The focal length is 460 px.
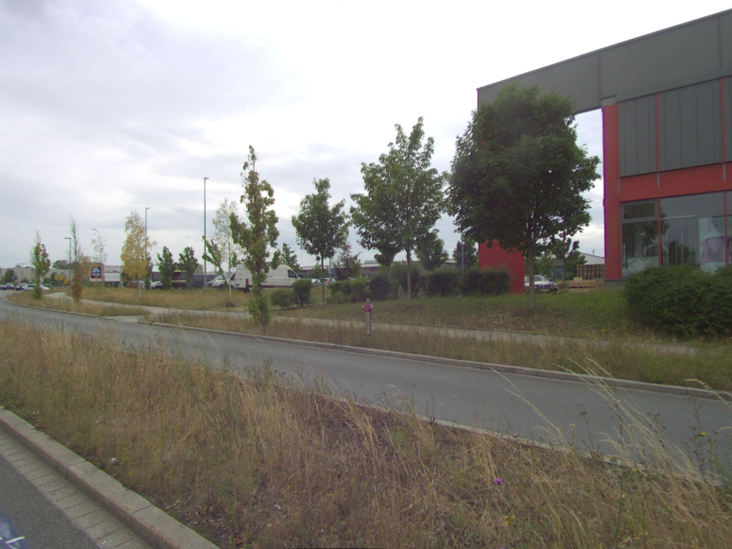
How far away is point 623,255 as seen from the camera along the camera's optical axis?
2140 centimetres

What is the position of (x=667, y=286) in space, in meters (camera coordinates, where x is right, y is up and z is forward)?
(8.32, -0.31, 13.14)

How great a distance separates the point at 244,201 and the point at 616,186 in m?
16.9

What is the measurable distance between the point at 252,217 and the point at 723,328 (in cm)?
1392

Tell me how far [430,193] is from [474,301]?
490cm

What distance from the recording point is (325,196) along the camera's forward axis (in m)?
23.4

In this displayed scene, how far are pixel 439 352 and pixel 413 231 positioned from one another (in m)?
9.41

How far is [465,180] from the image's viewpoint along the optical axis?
52.5 ft

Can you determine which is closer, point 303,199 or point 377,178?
point 377,178

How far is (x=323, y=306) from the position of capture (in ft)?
75.8

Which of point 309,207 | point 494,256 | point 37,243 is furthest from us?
point 37,243

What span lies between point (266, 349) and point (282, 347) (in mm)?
760

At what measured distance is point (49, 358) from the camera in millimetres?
7306

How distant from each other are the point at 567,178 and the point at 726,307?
17.5 ft

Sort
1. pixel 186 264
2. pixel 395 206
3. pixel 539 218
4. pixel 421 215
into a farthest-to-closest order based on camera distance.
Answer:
pixel 186 264 > pixel 421 215 > pixel 395 206 > pixel 539 218

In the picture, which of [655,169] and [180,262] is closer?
[655,169]

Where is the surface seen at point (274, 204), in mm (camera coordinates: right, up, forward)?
(-3138, 2329, 15466)

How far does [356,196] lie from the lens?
20.9 m

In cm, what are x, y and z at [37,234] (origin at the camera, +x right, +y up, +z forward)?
(-2564, 306, 3416)

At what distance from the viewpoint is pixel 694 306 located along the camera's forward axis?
492 inches

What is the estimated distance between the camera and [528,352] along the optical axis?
376 inches

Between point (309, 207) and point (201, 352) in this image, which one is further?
point (309, 207)

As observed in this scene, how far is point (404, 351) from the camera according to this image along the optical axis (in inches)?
417
